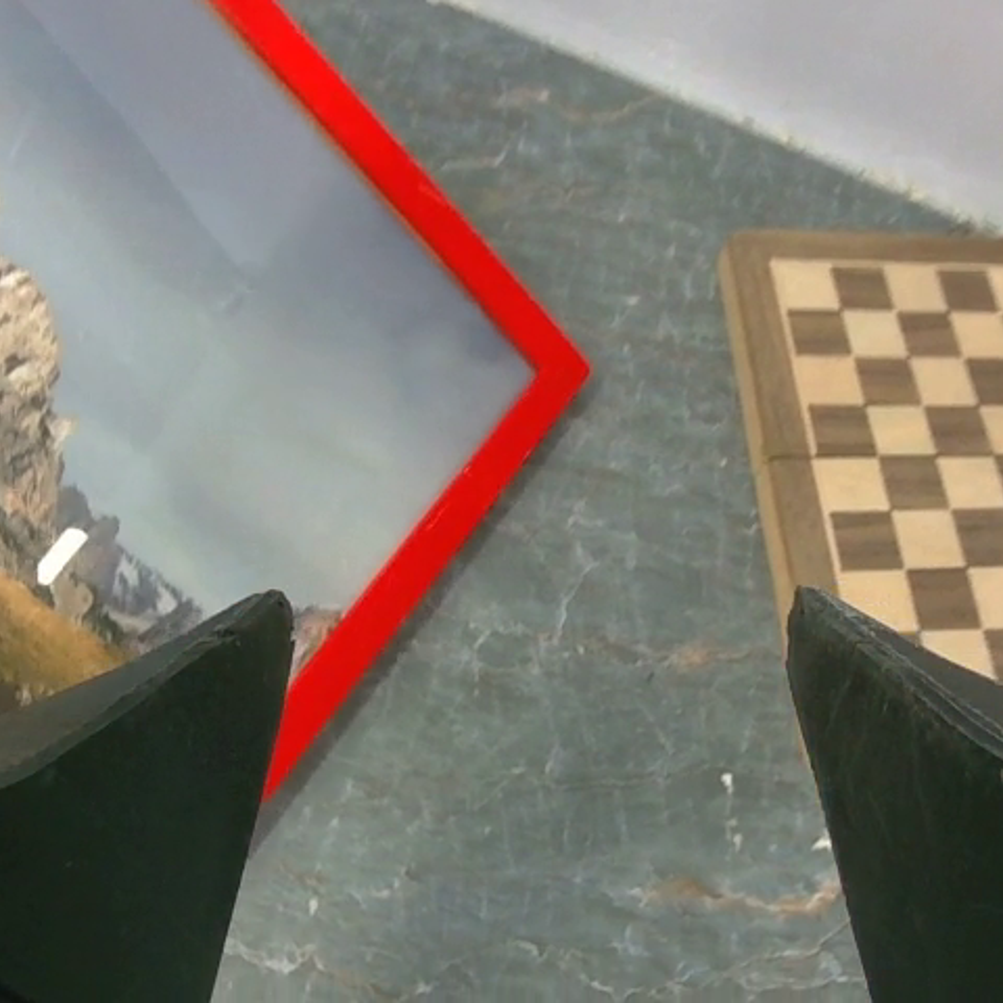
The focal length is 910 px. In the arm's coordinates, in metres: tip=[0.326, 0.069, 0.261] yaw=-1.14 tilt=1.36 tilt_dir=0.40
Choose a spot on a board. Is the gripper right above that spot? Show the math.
Board: at (962, 510)
Going straight down, the gripper lands at: (476, 822)
Gap right in the picture ~ 0.227 m
Gap up in the picture ~ 0.140 m
Picture right, in the arm's axes = (cos(yaw), sin(yaw)) = (cos(-1.14), sin(-1.14)) = (0.418, -0.909)
Picture up, in the arm's axes = (-sin(yaw), cos(yaw)) = (0.909, 0.418)
Move = gap right * picture right + gap up * picture up = 0.227 * (0.418, -0.909) + 0.140 * (0.909, 0.418) = (0.222, -0.148) m
Target = tip + move = (0.326, 0.069) + (0.222, -0.148) = (0.548, -0.079) m
Distance to move = sqrt(0.222**2 + (-0.148)**2) = 0.267 m
Lined up (within 0.02 m)? 0.267 >= 0.02, so no
